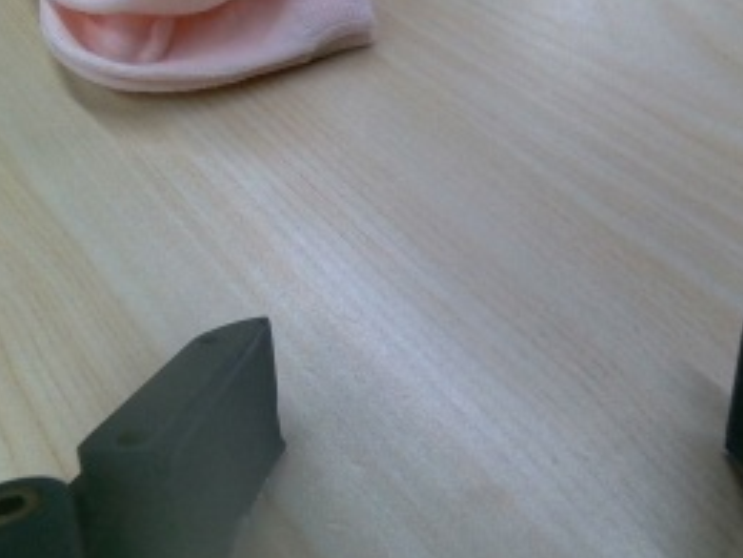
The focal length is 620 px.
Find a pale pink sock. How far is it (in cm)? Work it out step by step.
Location: (150, 32)
Edge pixels: (44, 32), (370, 32)
Apparent size = 370 - 44 = 326 px
Real size ≈ 7.3 cm
Depth = focal length · real size / apparent size = 620 · 7.3 / 326 = 13.9 cm
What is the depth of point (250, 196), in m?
0.13
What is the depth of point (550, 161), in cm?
13.5
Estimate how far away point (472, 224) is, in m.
0.13
